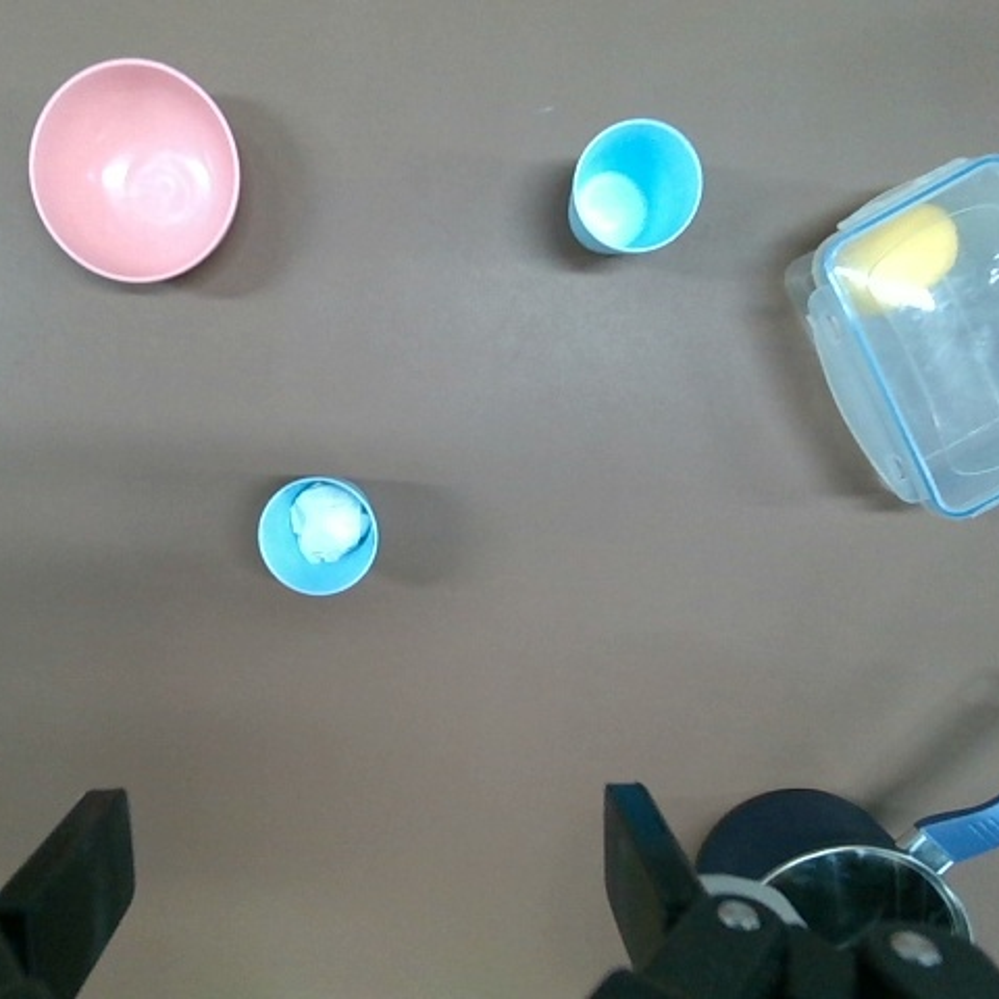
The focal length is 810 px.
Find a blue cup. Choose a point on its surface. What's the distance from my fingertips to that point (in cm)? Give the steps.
Where the fingertips would meet: pixel (370, 796), depth: about 16.4 cm
Blue cup: pixel (637, 182), depth: about 54.2 cm
Forward = object depth - fingertip depth = 54.2 - 16.4 = 37.8 cm
Right of the fingertips: about 15.6 cm
Down from the fingertips: about -27.7 cm
Total distance = sqrt(forward^2 + right^2 + down^2) = sqrt(37.8^2 + 15.6^2 + (-27.7)^2) = 49.4 cm
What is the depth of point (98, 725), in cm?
62.4
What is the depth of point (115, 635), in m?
0.612
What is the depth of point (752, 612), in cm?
60.0
